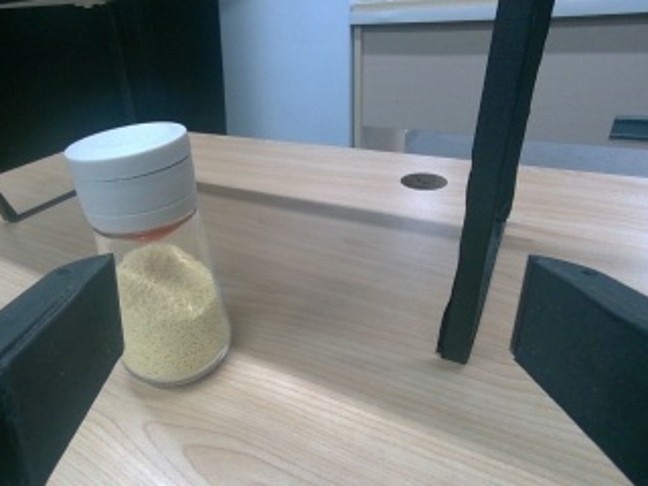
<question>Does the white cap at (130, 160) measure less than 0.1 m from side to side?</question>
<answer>yes</answer>
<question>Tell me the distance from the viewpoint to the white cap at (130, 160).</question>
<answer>0.233 m from the camera.</answer>
